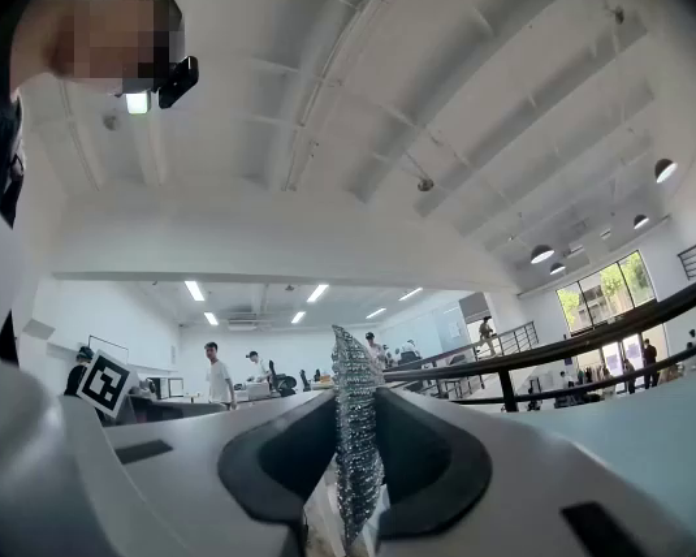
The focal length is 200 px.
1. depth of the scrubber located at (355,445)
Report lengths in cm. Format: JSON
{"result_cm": 8.2}
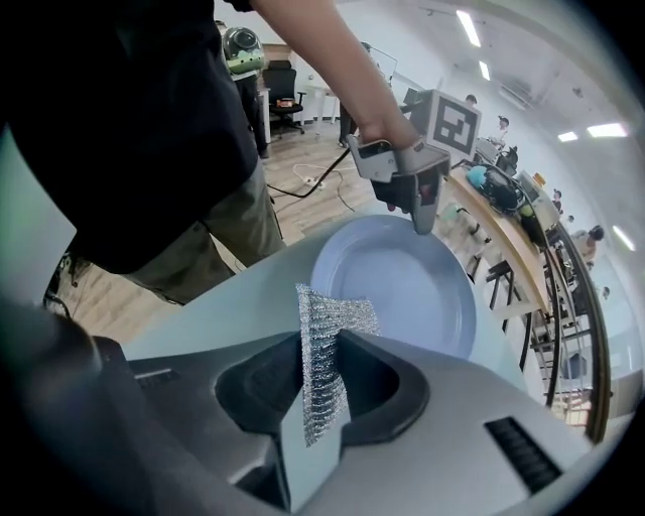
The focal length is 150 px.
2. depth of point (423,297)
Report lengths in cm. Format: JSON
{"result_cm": 20.0}
